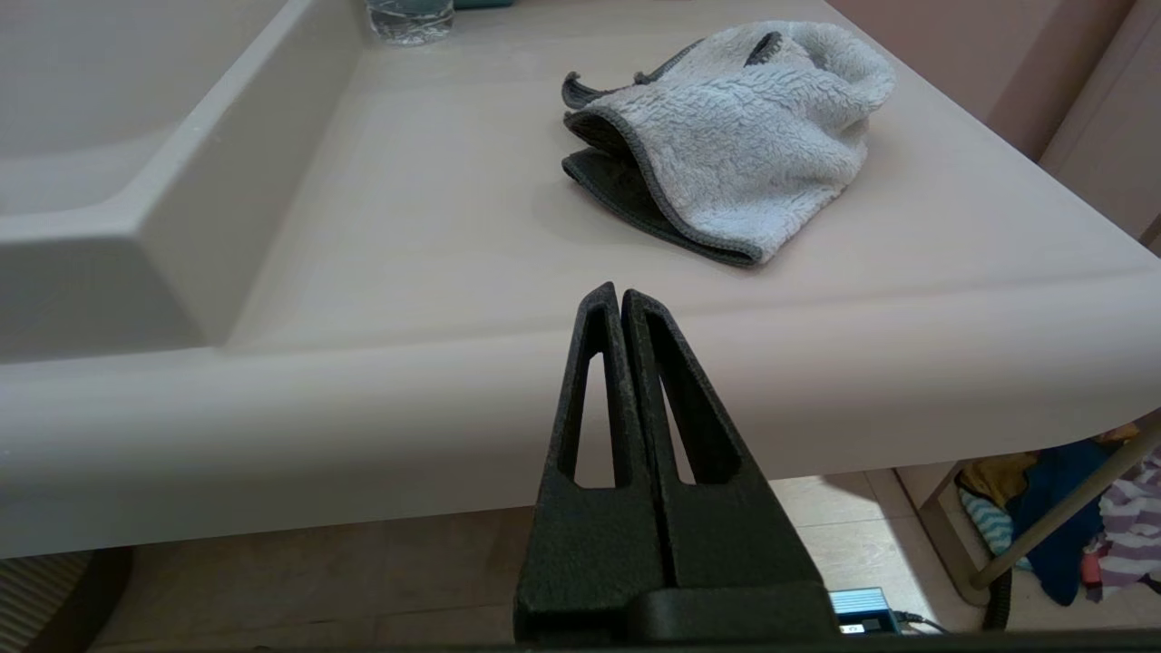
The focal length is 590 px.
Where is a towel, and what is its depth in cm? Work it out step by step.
Position in the image: (744, 137)
Endpoints: (588, 190), (877, 109)
Apparent size = sqrt((877 - 588)^2 + (190 - 109)^2) = 300 px
Physical size: about 13.4 cm
Distance from the camera = focal length * physical size / apparent size = 590 * 13.4 / 300 = 26.4 cm
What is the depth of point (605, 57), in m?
0.414
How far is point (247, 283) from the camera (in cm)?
24.4
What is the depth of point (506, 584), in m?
0.920
